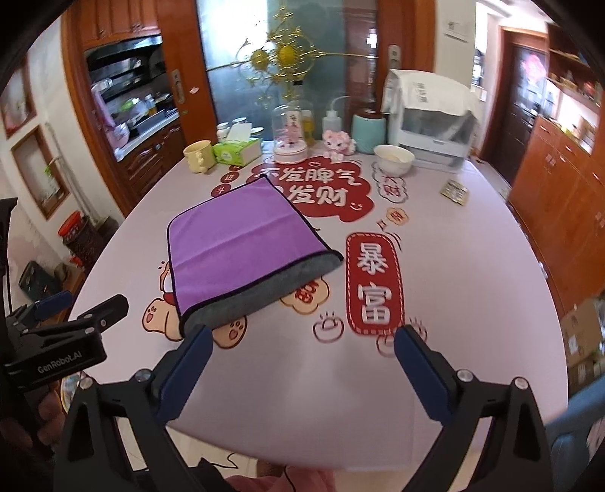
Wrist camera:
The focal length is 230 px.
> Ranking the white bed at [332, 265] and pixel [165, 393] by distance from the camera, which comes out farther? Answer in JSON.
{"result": null}
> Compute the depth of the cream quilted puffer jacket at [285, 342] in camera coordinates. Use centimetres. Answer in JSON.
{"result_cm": null}
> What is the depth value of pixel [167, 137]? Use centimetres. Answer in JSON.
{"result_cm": 145.2}
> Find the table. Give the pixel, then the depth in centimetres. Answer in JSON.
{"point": [473, 265], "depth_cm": 38.1}
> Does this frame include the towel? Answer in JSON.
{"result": true}
